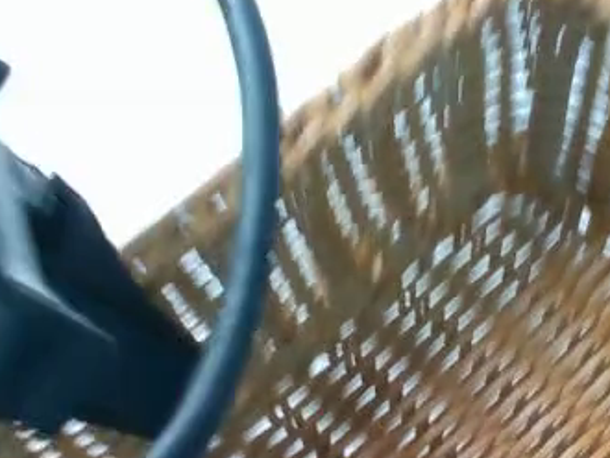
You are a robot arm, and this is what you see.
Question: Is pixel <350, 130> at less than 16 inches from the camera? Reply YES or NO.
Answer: YES

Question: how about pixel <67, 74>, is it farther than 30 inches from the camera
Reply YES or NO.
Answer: NO

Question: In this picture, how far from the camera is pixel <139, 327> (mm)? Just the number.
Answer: 262

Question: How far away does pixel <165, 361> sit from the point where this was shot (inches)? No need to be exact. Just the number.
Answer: 11

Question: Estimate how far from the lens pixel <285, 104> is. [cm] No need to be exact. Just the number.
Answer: 46

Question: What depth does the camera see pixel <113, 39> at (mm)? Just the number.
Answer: 477

